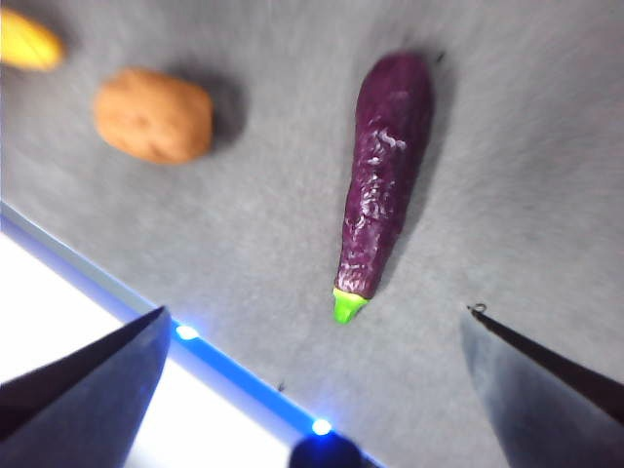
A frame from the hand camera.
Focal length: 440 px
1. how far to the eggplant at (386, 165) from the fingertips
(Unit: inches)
5.2
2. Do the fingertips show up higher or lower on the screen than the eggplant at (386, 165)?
lower
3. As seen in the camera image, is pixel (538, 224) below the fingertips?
no
